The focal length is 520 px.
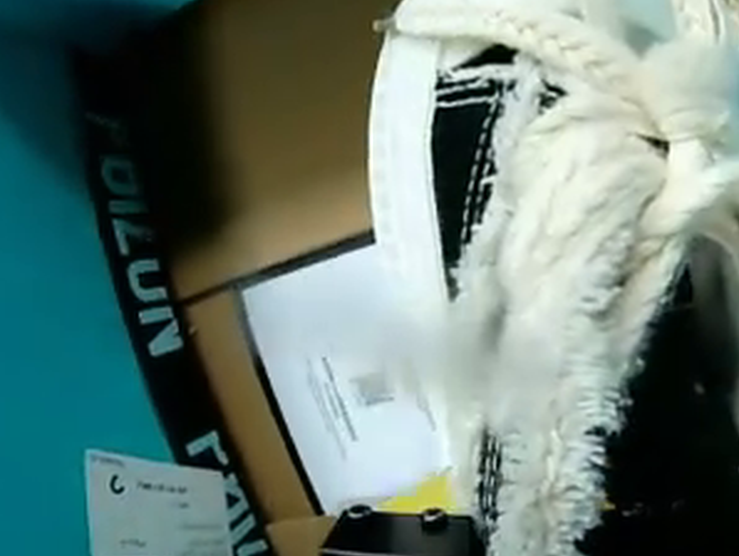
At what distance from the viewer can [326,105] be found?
0.704 feet

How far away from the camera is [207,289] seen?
24.0 centimetres

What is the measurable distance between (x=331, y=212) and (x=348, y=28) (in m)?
0.079

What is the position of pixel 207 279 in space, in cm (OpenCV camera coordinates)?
(-7.7, 0.1, 23.9)

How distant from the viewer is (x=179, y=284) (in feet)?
0.799

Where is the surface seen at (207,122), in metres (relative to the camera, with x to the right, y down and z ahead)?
(-0.079, -0.071, 0.232)

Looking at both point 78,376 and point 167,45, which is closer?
point 78,376

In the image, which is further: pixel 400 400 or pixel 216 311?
pixel 216 311

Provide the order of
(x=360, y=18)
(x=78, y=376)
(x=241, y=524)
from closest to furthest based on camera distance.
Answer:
(x=78, y=376)
(x=360, y=18)
(x=241, y=524)

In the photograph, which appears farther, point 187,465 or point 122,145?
point 122,145

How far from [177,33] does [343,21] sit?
9.2 cm

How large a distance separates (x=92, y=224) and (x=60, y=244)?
0.022 metres

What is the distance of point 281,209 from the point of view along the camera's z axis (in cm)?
22.5

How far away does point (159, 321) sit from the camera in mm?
226

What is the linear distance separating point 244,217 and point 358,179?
0.056m

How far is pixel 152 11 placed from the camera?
21.8 centimetres

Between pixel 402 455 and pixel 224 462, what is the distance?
0.278ft

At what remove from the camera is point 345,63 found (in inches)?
8.27

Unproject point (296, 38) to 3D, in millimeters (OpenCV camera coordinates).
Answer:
(-37, -104, 216)

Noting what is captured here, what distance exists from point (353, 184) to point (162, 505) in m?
0.152

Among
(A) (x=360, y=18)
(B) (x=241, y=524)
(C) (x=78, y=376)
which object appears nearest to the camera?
(C) (x=78, y=376)

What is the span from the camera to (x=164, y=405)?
210 millimetres

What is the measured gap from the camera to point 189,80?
234 mm
